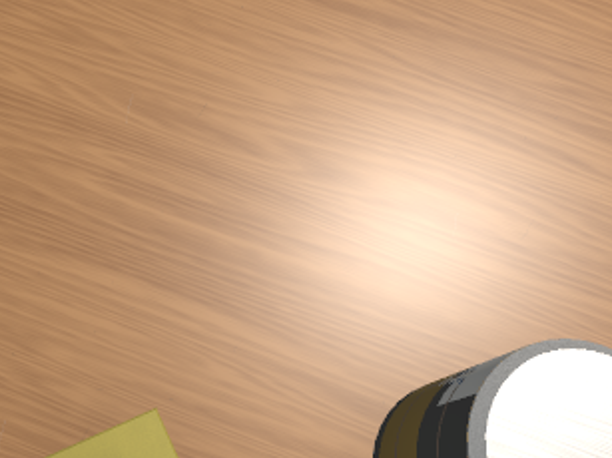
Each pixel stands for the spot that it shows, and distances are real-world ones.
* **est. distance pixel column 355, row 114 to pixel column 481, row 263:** 8.6cm.
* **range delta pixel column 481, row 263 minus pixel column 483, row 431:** 13.7cm.
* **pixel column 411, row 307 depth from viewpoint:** 47.9cm.
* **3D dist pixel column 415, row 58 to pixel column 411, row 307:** 11.9cm.
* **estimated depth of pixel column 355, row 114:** 49.9cm.
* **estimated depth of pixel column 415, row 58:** 51.4cm.
